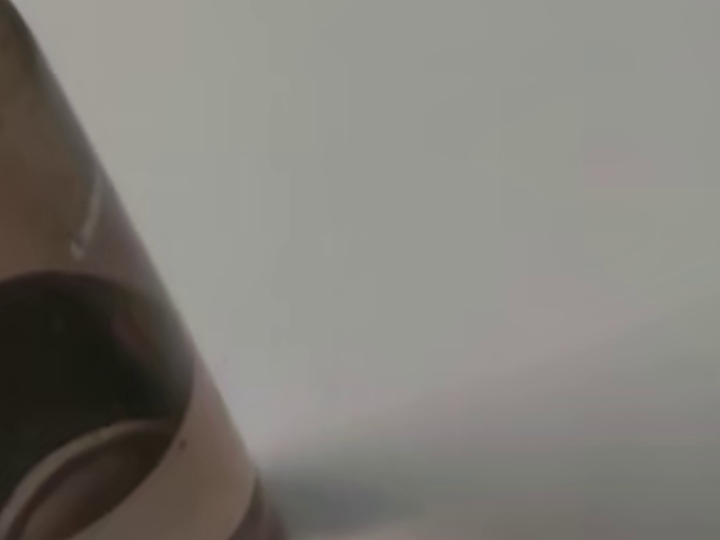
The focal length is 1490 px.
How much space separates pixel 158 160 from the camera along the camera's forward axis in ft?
1.428

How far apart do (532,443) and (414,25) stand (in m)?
0.149

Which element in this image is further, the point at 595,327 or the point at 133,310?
the point at 595,327

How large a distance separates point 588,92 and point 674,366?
0.096 m

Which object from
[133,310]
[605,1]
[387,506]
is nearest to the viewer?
[133,310]

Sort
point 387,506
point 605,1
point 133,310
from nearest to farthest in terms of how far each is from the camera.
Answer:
point 133,310 < point 387,506 < point 605,1

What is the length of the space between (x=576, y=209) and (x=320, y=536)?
0.112m

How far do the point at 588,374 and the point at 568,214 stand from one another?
51 mm

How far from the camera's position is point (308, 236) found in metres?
0.409

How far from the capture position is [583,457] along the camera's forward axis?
0.352 meters

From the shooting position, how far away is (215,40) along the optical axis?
460mm

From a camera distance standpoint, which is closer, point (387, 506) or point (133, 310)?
point (133, 310)

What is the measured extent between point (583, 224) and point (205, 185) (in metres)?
0.109

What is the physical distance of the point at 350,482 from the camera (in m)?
0.360

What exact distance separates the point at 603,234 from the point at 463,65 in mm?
76

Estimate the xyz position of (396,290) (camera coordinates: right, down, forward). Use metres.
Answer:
(0.010, 0.006, 0.393)

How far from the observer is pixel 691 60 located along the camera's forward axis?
0.423m

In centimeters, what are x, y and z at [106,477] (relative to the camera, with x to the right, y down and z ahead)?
(-4.2, 3.4, 25.5)

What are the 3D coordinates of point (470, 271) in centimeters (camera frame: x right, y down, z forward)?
(2.9, 0.0, 39.2)

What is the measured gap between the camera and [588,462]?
35.0 cm

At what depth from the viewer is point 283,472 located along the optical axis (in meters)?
0.365

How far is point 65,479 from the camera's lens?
0.249 m
